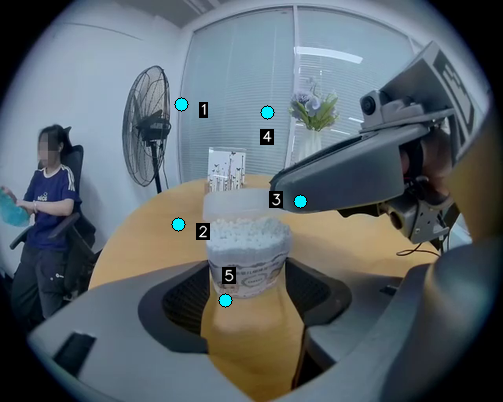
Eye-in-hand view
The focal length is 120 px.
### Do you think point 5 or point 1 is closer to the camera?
point 5

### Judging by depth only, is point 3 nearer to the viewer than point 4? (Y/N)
Y

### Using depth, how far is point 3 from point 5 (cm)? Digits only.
11.9

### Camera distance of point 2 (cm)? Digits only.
20.7

